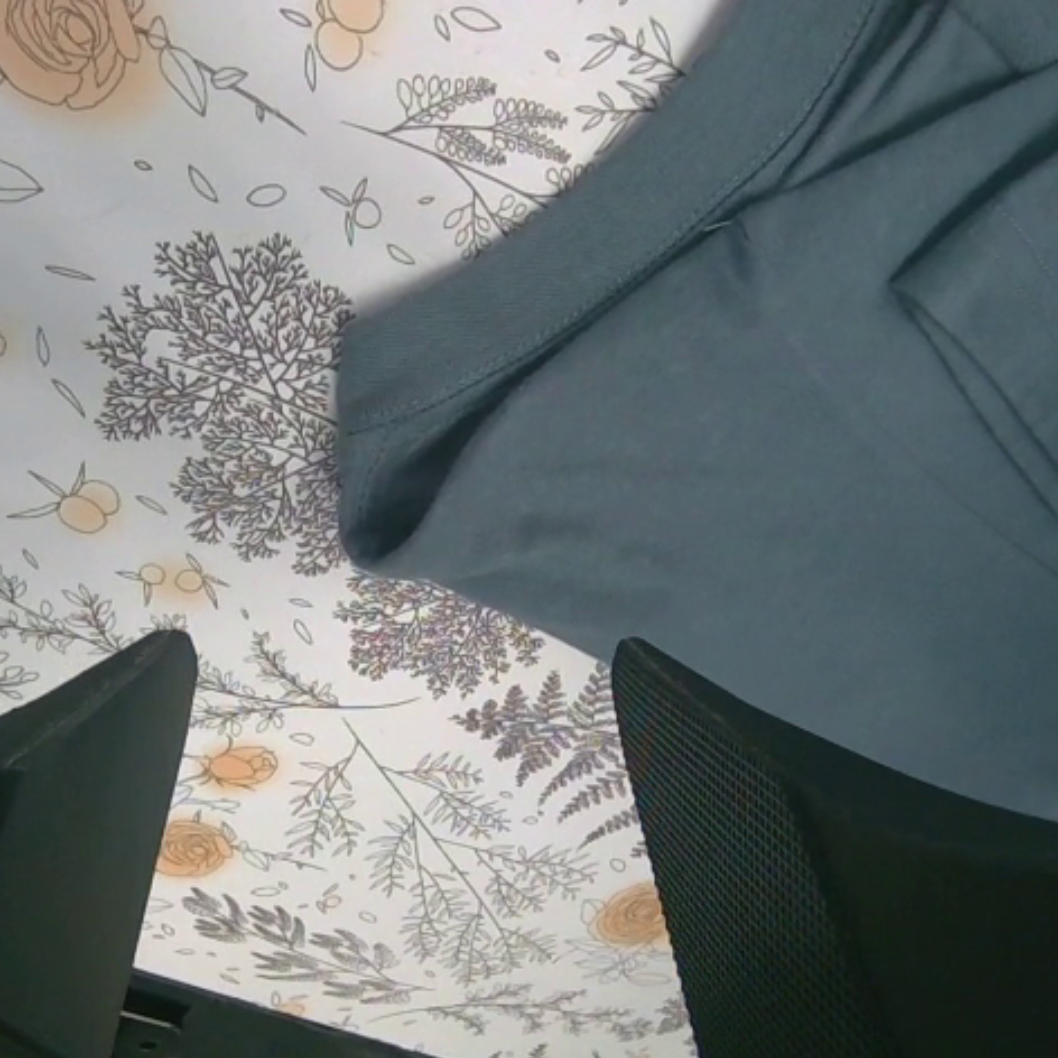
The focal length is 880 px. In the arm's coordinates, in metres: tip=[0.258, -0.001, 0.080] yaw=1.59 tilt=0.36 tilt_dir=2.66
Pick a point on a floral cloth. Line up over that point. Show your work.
Floral cloth: pixel (45, 256)
Spot straight below the gripper: (351, 482)
Offset right in the picture ≈ -0.057 m
Offset up in the picture ≈ 0.052 m
Picture right, in the arm's axes = (cos(yaw), sin(yaw)) = (cos(1.59), sin(1.59)) = (-0.019, 1.000)
Picture up, in the arm's axes = (-sin(yaw), cos(yaw)) = (-1.000, -0.019)
Move = offset right × picture right + offset up × picture up = -0.057 × (-0.019, 1.000) + 0.052 × (-1.000, -0.019) = (-0.051, -0.058) m
Target = tip + move = (0.258, -0.001) + (-0.051, -0.058) = (0.207, -0.059) m
Distance to move = √((-0.051)² + (-0.058)²) = 0.077 m
Lined up before the move (within 0.02 m)? 0.077 ≥ 0.02, so no
